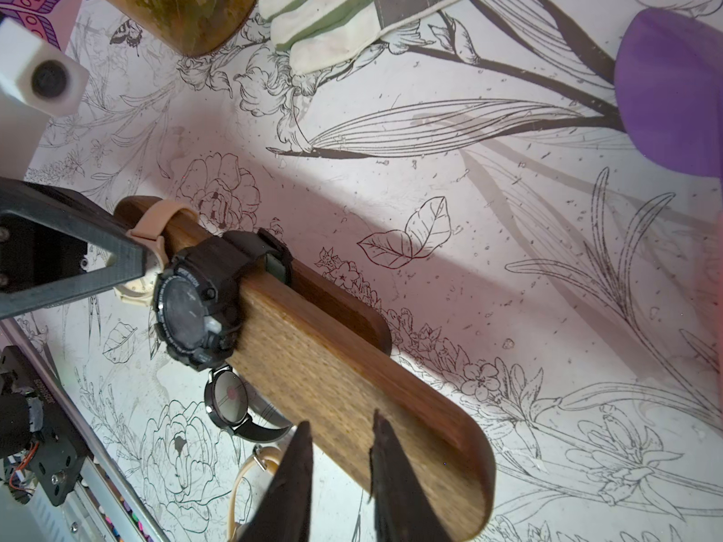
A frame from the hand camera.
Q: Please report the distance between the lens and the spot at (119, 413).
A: The spot at (119, 413) sits about 30.0 centimeters away.
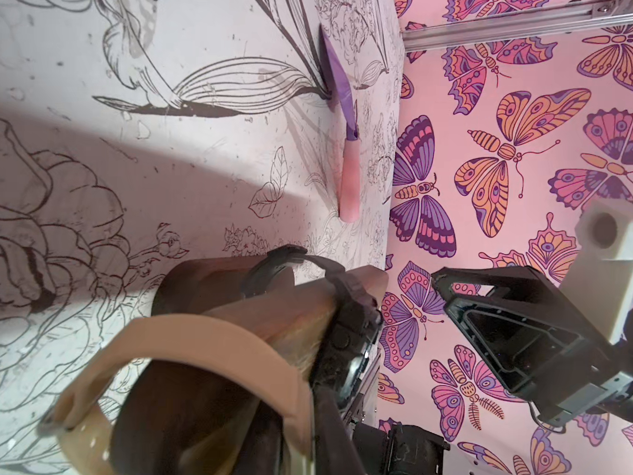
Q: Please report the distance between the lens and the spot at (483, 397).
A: The spot at (483, 397) sits about 75.0 centimeters away.
